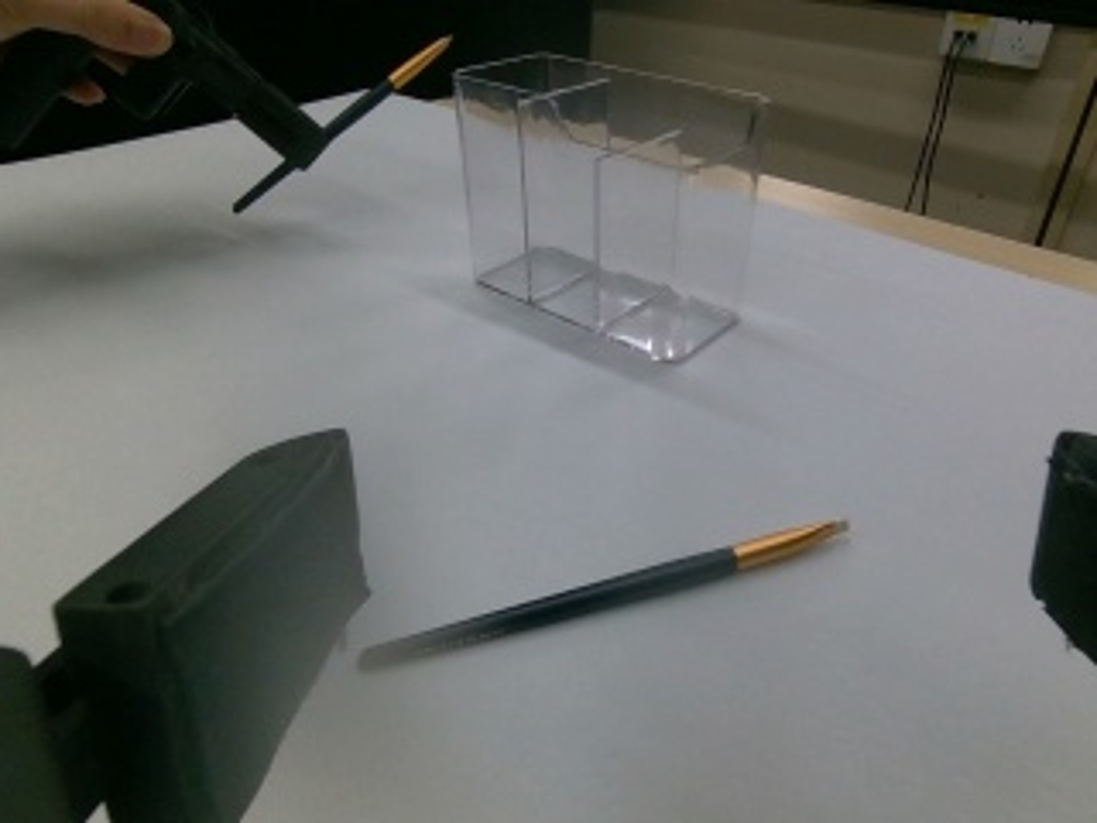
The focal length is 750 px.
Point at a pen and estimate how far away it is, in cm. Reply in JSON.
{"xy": [714, 564], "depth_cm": 22.1}
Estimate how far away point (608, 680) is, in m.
0.193
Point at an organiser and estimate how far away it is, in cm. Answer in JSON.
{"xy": [611, 152], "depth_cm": 28.3}
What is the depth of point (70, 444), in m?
0.267
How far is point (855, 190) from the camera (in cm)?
154.5
